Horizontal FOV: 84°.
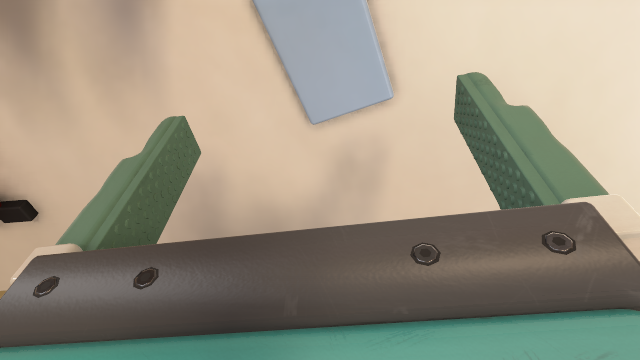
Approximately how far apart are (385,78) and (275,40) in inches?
2.83

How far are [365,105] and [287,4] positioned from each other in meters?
0.08

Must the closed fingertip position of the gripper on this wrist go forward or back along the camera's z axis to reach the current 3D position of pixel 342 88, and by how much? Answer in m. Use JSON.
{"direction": "forward", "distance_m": 0.081}

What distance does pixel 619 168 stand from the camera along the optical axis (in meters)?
0.27

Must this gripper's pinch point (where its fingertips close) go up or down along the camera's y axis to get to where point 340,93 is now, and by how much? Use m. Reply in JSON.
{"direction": "up", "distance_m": 0.030}

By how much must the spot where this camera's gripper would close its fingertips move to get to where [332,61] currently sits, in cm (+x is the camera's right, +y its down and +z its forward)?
(0.8, -4.6, 7.0)

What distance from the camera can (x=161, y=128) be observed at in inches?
5.63

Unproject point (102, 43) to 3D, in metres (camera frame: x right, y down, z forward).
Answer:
(-0.136, -0.085, 0.223)

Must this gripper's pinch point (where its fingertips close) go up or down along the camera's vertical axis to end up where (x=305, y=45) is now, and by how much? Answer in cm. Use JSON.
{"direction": "up", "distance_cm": 5.4}

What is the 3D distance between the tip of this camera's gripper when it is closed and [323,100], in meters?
0.09

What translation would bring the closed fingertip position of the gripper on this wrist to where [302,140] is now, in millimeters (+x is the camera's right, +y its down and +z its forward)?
(-12, -3, 114)

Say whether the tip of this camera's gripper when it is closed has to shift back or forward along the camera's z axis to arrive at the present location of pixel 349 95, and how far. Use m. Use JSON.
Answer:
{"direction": "forward", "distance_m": 0.084}

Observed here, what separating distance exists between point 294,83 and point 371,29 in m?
0.06

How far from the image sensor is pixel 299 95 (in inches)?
9.27

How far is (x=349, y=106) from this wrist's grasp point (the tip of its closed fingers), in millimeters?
94

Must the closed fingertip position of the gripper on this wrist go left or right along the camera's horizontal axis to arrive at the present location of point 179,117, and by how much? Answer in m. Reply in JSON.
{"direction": "left", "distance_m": 0.058}

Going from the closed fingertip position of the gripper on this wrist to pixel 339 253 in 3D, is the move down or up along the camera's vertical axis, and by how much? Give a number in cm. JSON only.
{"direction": "down", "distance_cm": 3.9}

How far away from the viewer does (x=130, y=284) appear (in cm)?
6.5

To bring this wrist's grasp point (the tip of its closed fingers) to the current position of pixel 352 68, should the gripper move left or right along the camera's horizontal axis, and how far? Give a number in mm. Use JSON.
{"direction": "right", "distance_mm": 21}

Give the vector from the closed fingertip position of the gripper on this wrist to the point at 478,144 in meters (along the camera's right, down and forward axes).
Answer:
(0.054, 0.015, -0.030)
